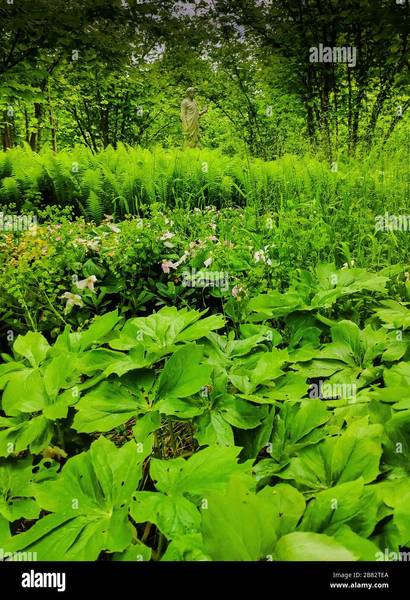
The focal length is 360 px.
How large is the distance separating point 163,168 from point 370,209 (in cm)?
268

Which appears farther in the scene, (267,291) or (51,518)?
(267,291)

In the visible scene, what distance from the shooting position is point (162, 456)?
0.93 meters

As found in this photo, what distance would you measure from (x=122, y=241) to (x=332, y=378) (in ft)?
5.19

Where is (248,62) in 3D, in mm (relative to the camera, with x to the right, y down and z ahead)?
(1617, -8795, 13438)

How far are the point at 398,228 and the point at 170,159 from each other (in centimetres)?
348

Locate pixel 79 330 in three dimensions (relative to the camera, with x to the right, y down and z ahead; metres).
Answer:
(-0.55, 0.13, 1.59)

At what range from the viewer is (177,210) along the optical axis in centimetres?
275

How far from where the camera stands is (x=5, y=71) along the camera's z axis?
5.07 m

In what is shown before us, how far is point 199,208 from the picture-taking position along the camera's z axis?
3938 millimetres

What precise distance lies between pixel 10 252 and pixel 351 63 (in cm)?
1014

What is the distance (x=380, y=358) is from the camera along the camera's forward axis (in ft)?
3.98

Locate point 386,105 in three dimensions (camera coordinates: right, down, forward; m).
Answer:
(3.48, -3.74, 6.98)

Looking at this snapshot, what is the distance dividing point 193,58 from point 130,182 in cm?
1324

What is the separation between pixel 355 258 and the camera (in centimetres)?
230

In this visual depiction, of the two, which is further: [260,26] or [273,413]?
[260,26]

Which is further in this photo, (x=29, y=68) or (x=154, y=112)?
(x=154, y=112)

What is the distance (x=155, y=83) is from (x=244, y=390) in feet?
31.0

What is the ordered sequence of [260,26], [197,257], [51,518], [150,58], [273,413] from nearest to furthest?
1. [51,518]
2. [273,413]
3. [197,257]
4. [260,26]
5. [150,58]

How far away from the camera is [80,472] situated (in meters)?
0.68

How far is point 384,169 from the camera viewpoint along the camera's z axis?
3.60m

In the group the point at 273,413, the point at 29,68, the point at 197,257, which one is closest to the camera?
the point at 273,413

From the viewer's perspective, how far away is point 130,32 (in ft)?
20.5
